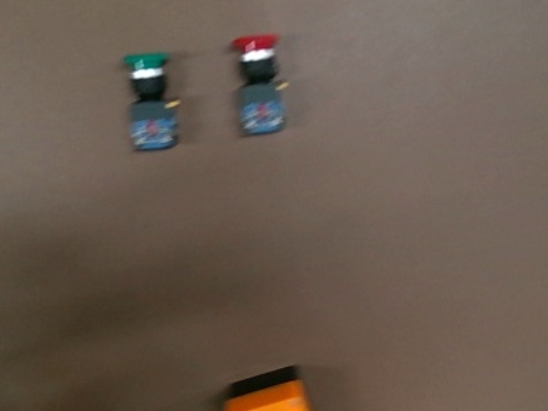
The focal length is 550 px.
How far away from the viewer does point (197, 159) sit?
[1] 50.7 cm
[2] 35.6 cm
[1] 50.7 cm
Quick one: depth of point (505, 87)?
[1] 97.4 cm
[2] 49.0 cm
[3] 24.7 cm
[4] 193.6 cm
[2] 49.0 cm
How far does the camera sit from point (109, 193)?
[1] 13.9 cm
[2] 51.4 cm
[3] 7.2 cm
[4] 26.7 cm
[2] 51.4 cm
